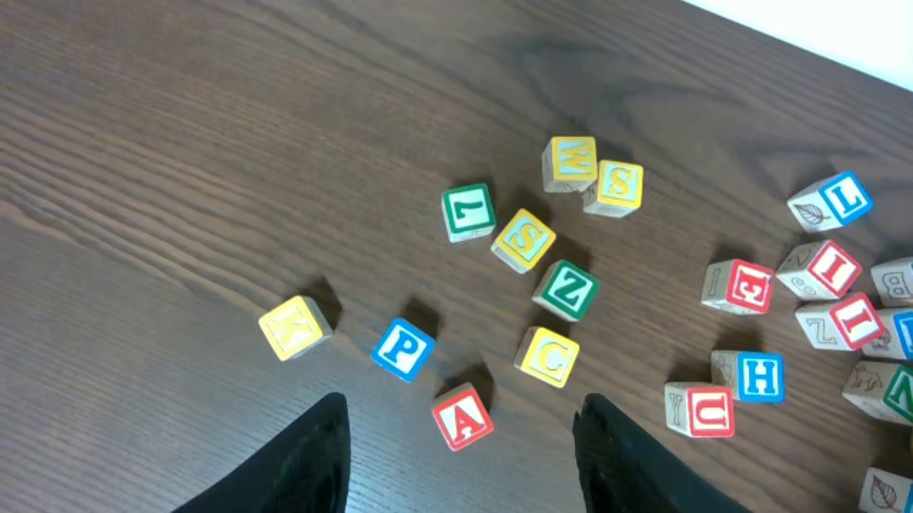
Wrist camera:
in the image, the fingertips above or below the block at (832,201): below
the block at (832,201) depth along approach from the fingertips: 0.23 m
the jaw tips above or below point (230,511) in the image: above
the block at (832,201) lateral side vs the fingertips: right
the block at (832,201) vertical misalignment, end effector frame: 0.03 m down
